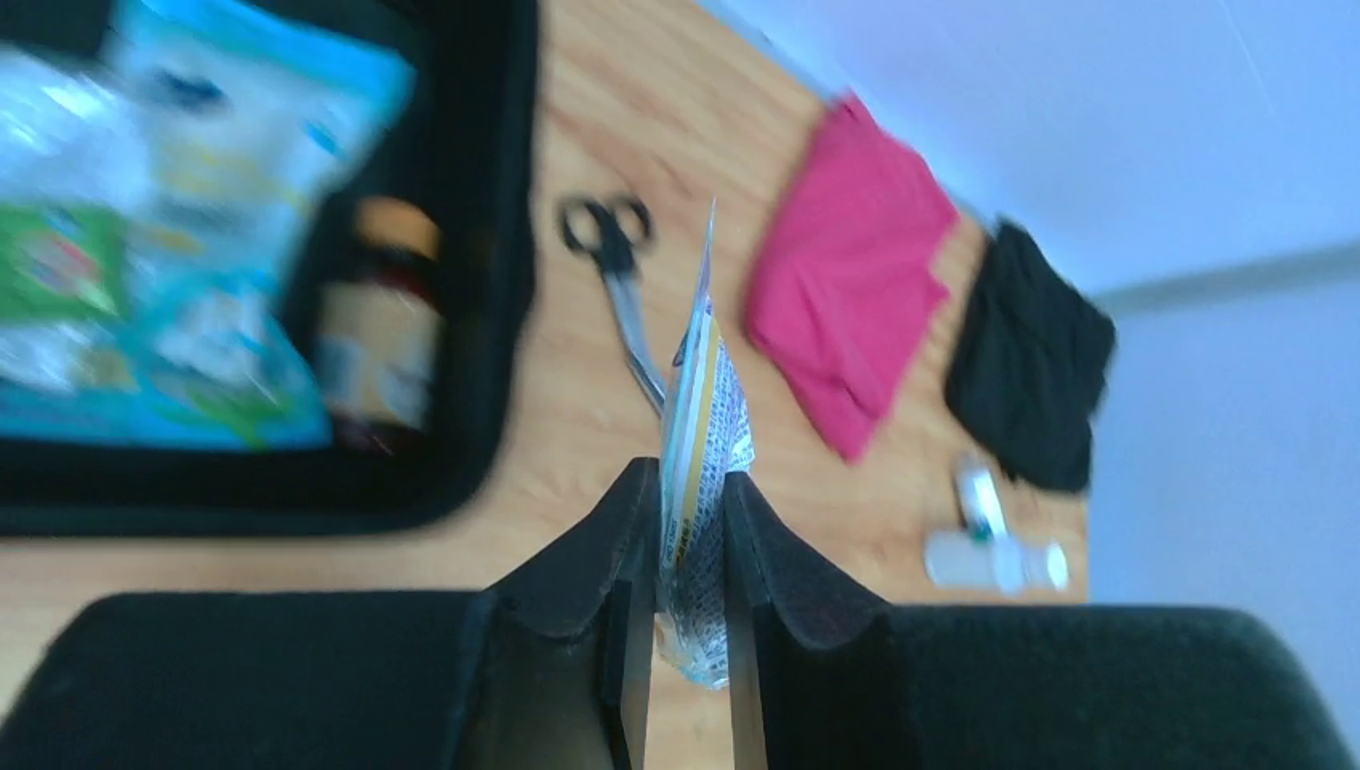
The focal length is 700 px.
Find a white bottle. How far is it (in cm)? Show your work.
Location: (1003, 565)
Edge pixels: (926, 556), (1066, 571)
Size in pixels = sqrt((1066 - 926)**2 + (571 - 556)**2) = 141 px
Actual size ~ 10.3 cm
Depth = focal length * actual size / size in pixels = 700 * 10.3 / 141 = 51.1 cm
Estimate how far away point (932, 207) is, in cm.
55.1
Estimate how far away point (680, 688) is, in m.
0.40
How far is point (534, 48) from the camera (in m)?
0.28
